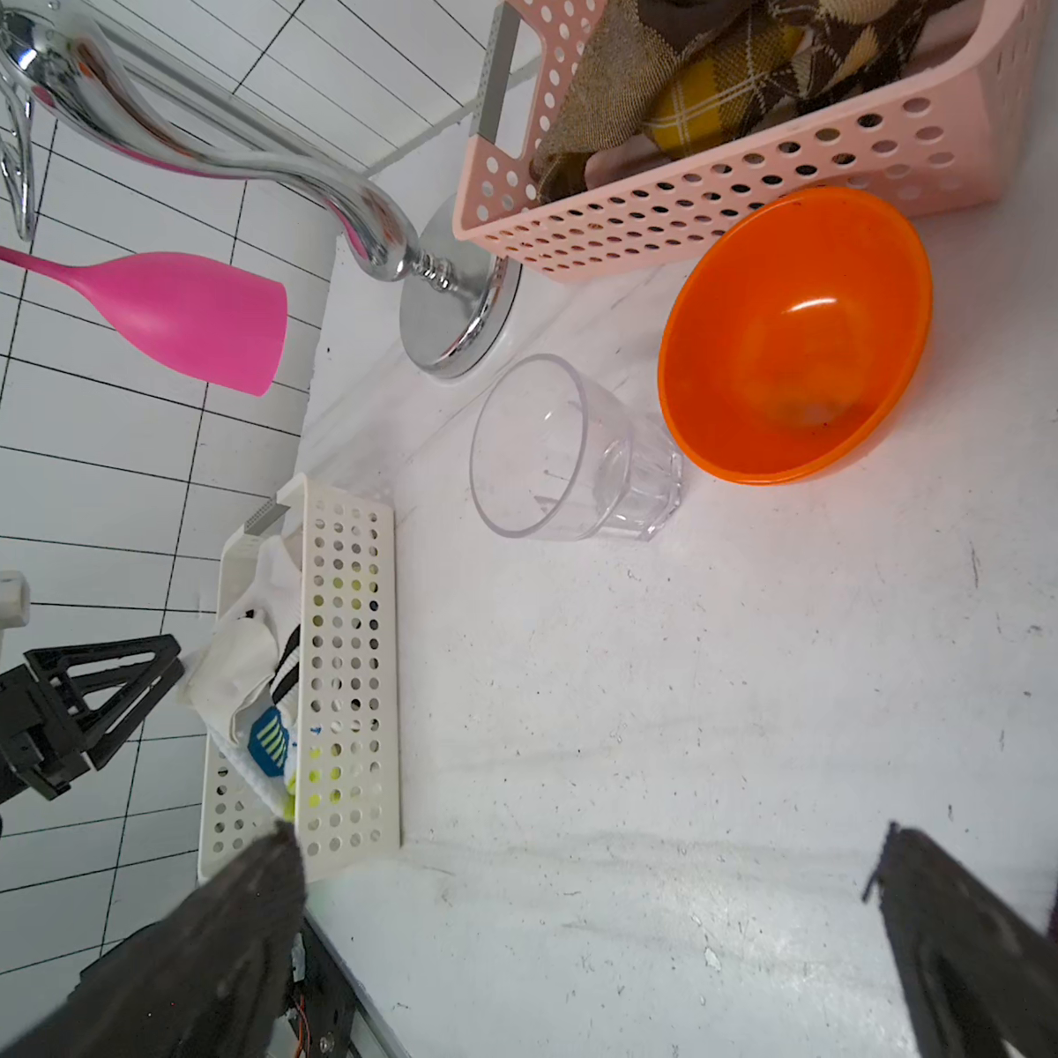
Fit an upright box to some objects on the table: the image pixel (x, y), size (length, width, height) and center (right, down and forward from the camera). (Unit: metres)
orange plastic bowl: [787, 346]; [0.110, 0.089, 0.057]; [0.117, -0.073, 0.251] m

